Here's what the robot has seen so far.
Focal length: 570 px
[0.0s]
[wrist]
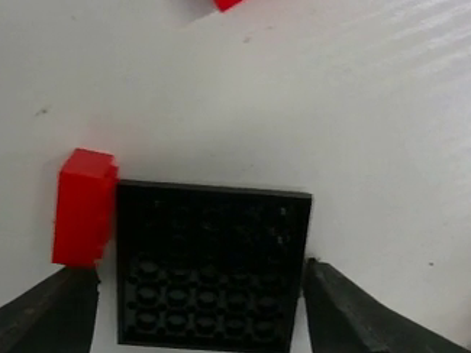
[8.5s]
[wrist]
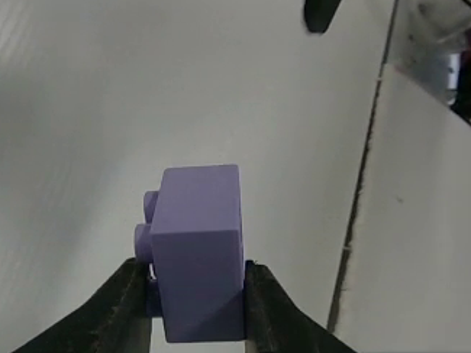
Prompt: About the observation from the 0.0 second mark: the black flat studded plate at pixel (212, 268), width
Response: approx. 4.8 cm

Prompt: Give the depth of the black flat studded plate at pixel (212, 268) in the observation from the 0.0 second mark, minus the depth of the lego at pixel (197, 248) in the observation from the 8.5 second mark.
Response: 2.4 cm

